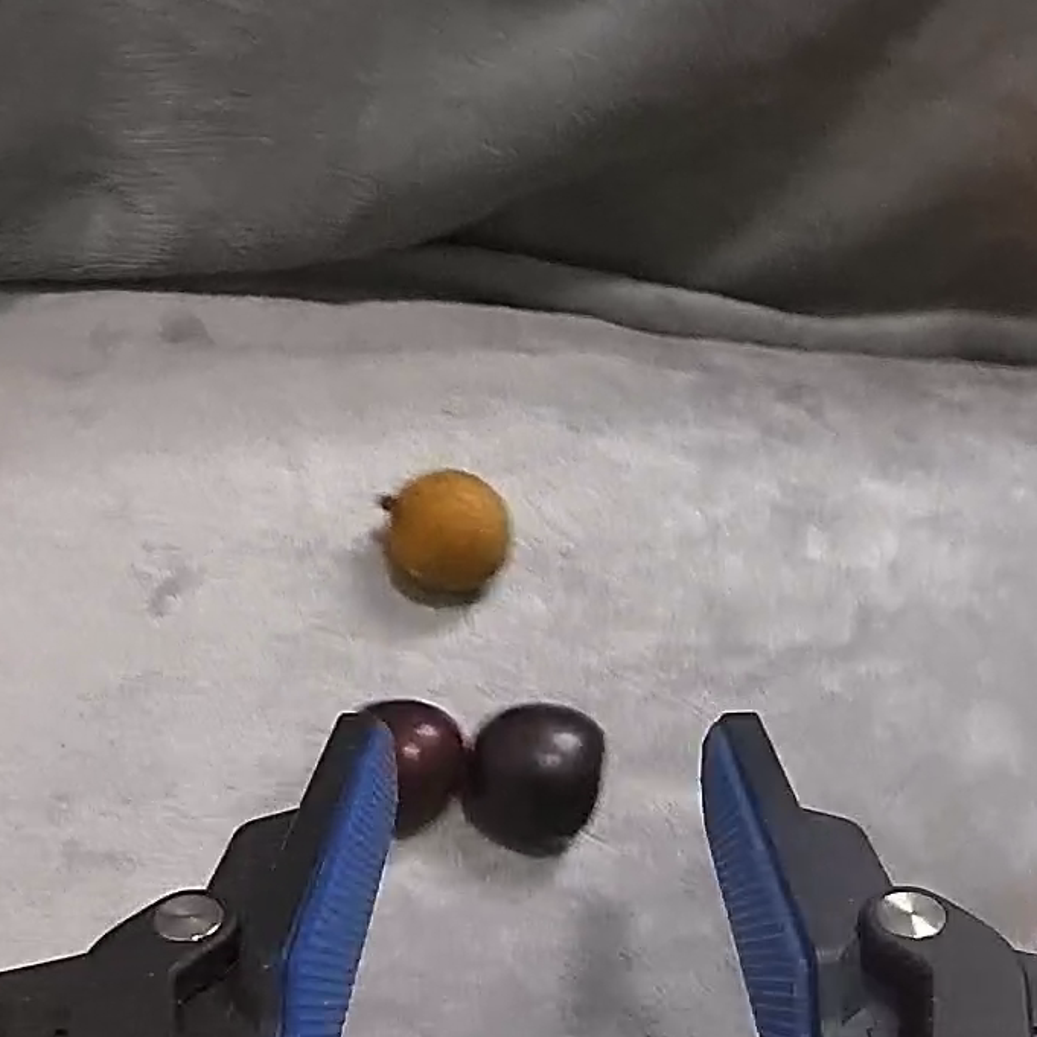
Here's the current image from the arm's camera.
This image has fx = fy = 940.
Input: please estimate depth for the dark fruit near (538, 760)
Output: 164 mm or so.
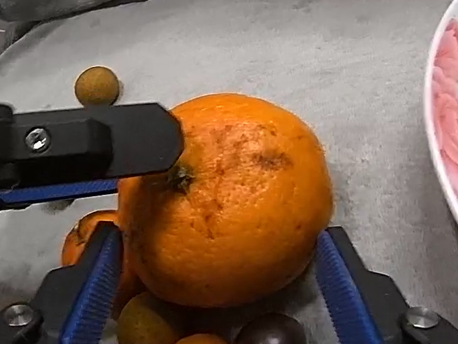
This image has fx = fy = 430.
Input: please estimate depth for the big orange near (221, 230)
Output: 111 mm or so.
